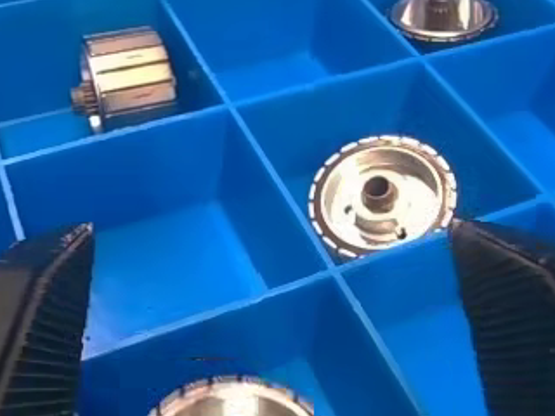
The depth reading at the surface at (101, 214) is 16.9 centimeters.
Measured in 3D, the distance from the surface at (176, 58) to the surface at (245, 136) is 3.6 centimeters.
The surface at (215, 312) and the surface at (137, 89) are 6.5 centimeters apart.
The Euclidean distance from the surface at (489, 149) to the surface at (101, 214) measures 9.7 centimeters.
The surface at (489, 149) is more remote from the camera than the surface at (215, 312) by 4.0 centimeters.
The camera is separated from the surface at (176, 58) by 18.2 centimeters.
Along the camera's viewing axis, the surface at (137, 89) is 17.0 centimeters out.
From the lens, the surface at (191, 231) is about 18.1 centimeters away.
